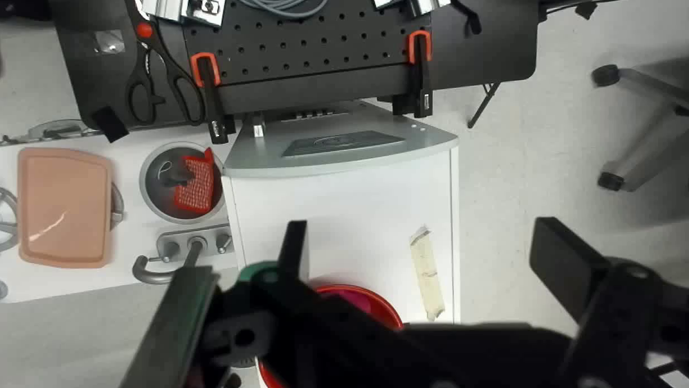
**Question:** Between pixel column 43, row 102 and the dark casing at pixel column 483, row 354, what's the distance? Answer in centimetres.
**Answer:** 134.0 centimetres

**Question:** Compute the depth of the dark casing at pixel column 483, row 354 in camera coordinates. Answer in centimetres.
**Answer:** 8.8 centimetres

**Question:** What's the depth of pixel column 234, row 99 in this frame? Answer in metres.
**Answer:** 0.517 metres

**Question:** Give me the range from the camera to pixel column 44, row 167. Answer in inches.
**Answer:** 28.4 inches

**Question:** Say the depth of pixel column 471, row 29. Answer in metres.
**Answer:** 0.547 metres

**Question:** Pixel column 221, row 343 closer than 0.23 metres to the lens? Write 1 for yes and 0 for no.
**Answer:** 1

